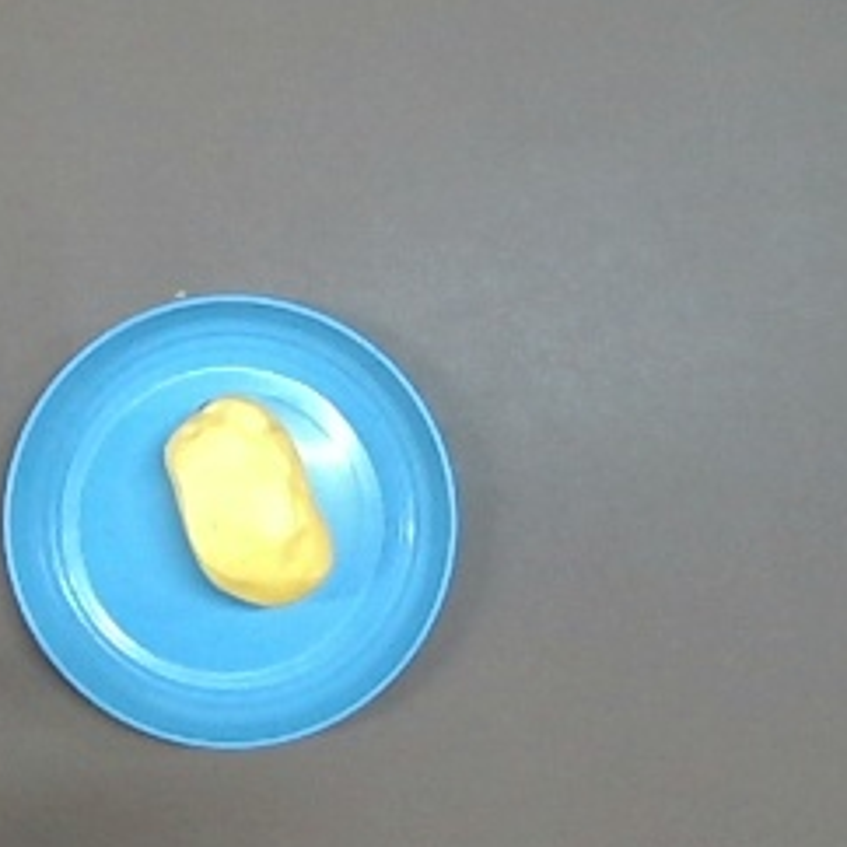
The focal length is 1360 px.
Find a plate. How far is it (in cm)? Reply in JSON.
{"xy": [187, 663], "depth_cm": 60.7}
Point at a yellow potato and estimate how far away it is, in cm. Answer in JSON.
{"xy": [257, 530], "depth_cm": 56.2}
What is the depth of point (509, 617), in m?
0.614
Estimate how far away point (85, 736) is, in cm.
61.6
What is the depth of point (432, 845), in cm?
61.6
